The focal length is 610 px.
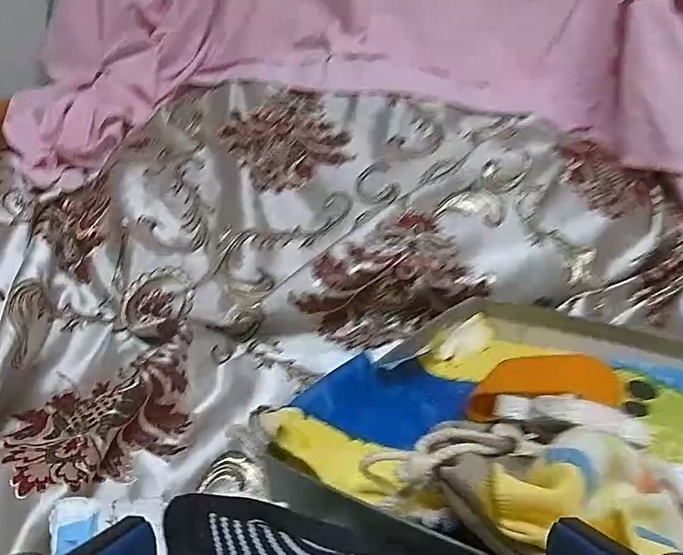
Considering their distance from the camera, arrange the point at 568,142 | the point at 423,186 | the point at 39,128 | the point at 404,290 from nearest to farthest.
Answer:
the point at 404,290
the point at 423,186
the point at 568,142
the point at 39,128

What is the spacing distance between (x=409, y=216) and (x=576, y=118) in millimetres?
448

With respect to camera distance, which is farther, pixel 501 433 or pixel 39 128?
pixel 39 128

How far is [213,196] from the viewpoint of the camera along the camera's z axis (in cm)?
60.1

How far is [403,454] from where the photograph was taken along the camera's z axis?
1.008 ft

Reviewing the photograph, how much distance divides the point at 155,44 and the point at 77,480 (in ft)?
2.83

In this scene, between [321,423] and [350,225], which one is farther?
[350,225]

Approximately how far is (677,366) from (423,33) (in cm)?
69.0

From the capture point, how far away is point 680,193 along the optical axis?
62.6cm

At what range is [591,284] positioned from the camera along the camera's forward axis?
0.54m

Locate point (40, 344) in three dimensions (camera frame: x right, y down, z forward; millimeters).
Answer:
(-227, 44, 420)

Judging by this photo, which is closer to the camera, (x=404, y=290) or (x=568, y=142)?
(x=404, y=290)

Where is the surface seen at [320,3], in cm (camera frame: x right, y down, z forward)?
(-3.5, -45.9, 94.6)

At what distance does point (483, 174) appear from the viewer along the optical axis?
58.9cm

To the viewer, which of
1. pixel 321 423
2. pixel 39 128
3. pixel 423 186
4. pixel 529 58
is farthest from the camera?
pixel 529 58

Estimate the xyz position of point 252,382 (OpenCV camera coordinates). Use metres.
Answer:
(-0.063, 0.073, 0.422)

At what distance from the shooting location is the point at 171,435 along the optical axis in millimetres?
363

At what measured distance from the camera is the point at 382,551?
259mm

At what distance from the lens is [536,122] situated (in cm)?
66.8

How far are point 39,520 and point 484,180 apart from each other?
1.602 ft

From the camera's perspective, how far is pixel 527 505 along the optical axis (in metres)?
0.20

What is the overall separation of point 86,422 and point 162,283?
0.641ft

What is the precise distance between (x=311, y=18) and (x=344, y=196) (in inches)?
19.35
